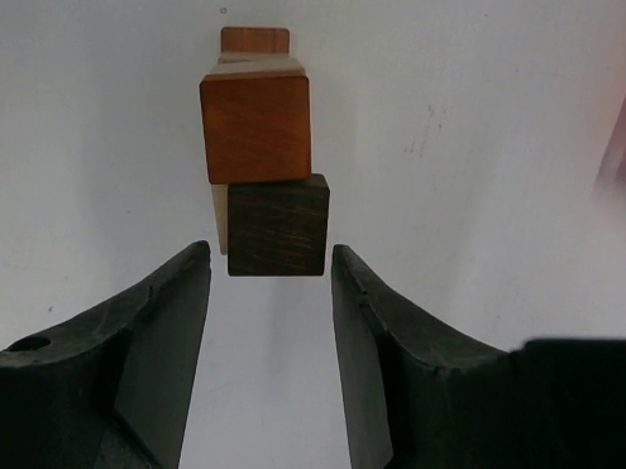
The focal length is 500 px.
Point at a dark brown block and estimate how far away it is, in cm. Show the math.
Pixel: (277, 225)
Endpoints: (227, 225), (326, 225)
Span in pixels = 326 - 227 = 99 px
Physical span ≈ 2.9 cm
Distance from the camera = focal length * physical span / span in pixels = 500 * 2.9 / 99 = 14.6 cm
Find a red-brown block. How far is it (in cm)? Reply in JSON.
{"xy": [254, 127], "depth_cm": 13.7}
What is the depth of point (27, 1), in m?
0.216
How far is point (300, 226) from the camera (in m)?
0.147
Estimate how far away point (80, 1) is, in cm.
21.7
